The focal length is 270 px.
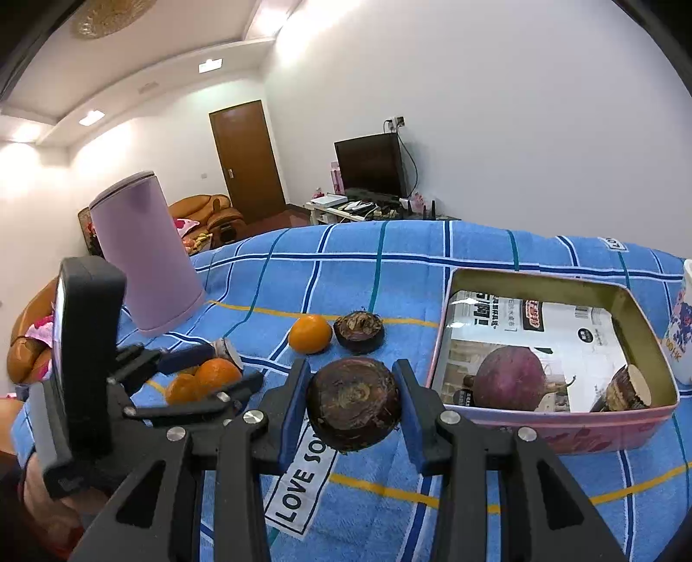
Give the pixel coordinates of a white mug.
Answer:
[683,329]

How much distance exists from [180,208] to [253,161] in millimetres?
1428

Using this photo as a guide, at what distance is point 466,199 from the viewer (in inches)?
52.75

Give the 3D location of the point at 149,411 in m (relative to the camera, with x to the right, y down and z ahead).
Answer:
(-0.115, 0.065, 0.110)

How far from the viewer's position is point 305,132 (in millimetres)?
2670

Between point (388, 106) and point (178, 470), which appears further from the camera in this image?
point (388, 106)

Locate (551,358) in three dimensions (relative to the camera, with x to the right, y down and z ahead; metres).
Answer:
(0.174, 0.052, 0.177)

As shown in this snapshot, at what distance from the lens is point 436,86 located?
3.544ft

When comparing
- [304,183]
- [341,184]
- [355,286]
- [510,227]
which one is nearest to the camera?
[355,286]

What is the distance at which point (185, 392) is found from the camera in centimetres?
18.5

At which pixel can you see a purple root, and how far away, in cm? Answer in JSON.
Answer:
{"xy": [508, 378], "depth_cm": 12.9}

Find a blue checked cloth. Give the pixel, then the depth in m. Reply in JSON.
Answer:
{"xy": [389, 497], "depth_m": 0.123}

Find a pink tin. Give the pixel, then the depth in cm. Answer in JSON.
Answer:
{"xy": [549, 432], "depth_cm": 10.5}

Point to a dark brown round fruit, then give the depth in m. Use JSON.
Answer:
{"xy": [353, 404], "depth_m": 0.095}

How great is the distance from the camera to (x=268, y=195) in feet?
13.432

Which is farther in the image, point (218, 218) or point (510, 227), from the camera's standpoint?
point (218, 218)

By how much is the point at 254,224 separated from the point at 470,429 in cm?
447.7

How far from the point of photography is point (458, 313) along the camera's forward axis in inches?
9.55

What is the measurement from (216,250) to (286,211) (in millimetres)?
4221

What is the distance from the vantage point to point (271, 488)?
136mm

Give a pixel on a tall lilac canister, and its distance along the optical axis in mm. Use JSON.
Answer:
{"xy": [147, 255], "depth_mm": 284}

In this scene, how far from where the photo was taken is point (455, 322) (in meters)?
0.237

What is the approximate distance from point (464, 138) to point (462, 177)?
0.229 meters
